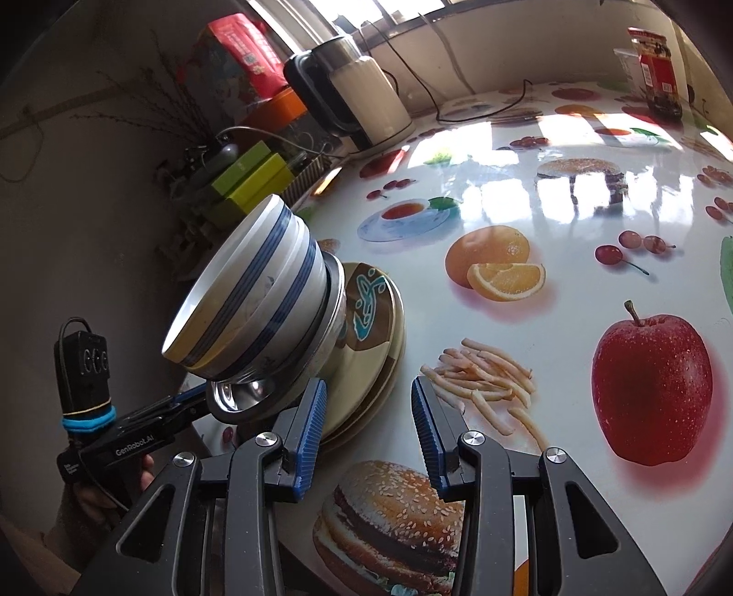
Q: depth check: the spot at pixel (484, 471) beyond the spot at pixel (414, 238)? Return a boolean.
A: false
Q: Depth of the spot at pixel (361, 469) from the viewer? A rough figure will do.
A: 6 inches
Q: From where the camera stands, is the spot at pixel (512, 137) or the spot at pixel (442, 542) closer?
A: the spot at pixel (442, 542)
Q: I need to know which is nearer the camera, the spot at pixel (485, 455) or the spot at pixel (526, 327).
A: the spot at pixel (485, 455)
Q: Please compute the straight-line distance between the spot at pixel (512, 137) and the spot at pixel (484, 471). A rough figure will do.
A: 14 inches
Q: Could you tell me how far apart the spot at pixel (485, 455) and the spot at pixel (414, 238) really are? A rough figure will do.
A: 8 inches
